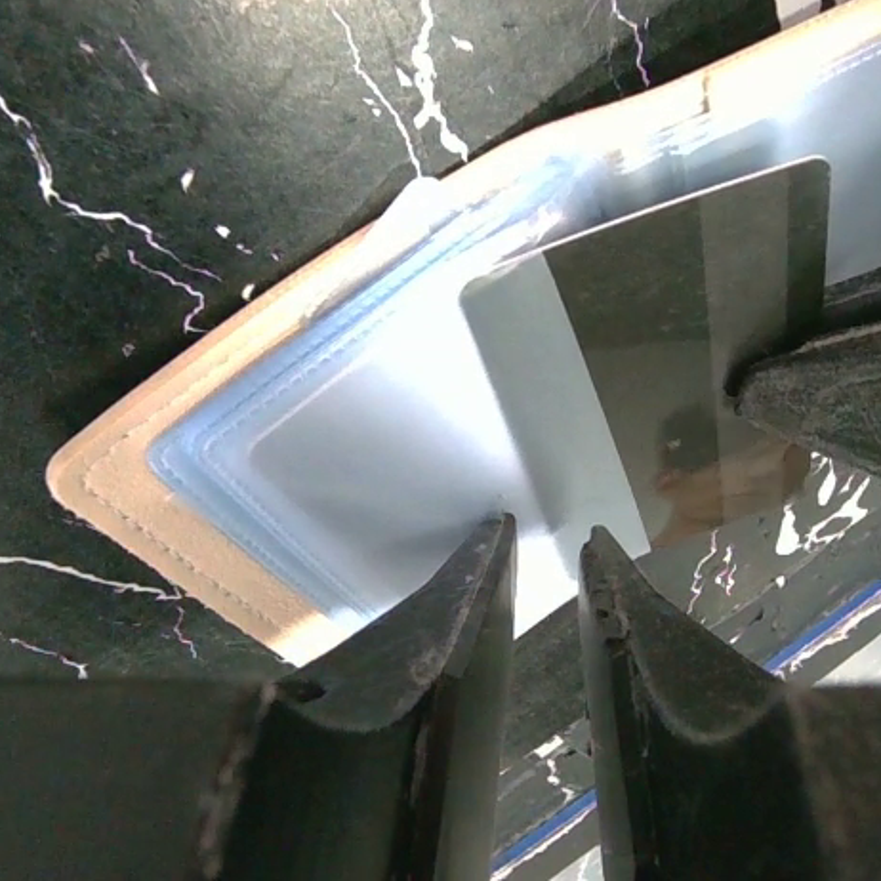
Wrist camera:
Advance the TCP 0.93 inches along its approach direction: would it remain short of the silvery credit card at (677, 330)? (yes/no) No.
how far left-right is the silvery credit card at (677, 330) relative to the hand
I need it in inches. The side offset from the fingertips to the silvery credit card at (677, 330) works out to 0.9 inches right.
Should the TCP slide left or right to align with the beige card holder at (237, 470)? With respect to the fingers, the beige card holder at (237, 470) is located on the left.
